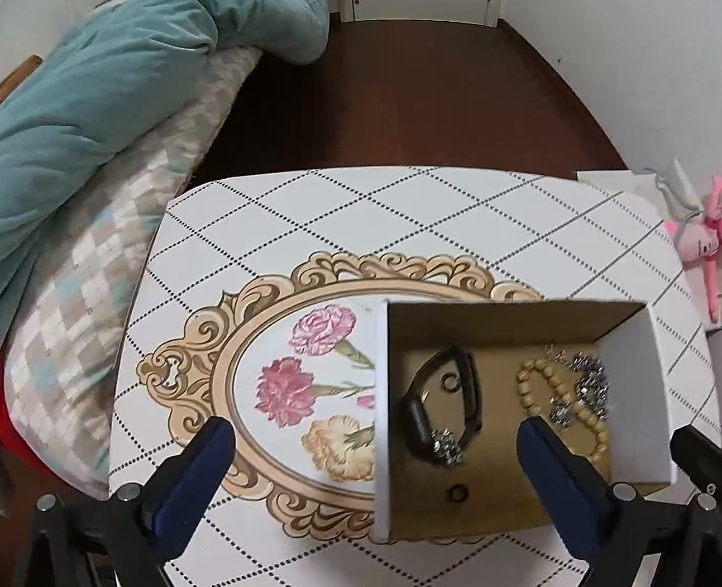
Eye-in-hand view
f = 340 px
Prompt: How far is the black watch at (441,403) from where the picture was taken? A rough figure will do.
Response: 21 cm, roughly.

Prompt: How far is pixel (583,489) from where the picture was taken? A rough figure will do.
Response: 6 cm, roughly.

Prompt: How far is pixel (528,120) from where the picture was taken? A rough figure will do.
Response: 103 cm, roughly.

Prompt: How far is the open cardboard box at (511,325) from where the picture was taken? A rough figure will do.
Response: 19 cm, roughly.

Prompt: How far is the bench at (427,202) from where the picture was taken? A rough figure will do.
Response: 29 cm, roughly.

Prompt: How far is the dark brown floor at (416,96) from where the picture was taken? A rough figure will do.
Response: 110 cm, roughly.

